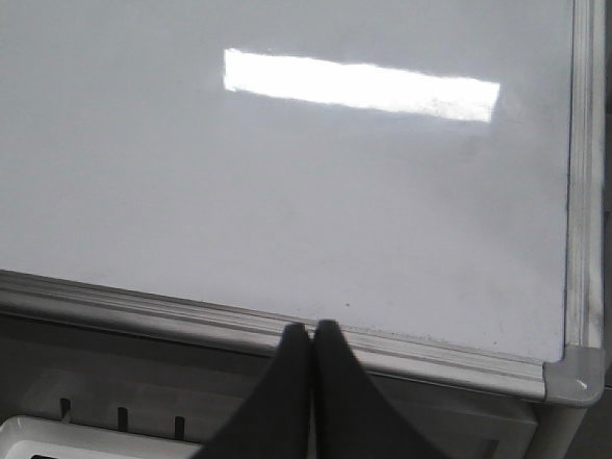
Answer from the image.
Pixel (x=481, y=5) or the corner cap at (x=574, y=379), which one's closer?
The corner cap at (x=574, y=379) sits closer.
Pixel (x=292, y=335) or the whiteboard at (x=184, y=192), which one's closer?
Pixel (x=292, y=335) sits closer.
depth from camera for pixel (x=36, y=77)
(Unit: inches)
The camera is 11.8 in from pixel (x=36, y=77).
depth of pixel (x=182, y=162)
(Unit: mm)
Somewhere near 292 mm.
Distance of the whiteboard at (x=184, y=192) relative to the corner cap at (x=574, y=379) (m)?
Roughly 0.229 m in a straight line.
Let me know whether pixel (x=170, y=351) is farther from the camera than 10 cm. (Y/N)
Y
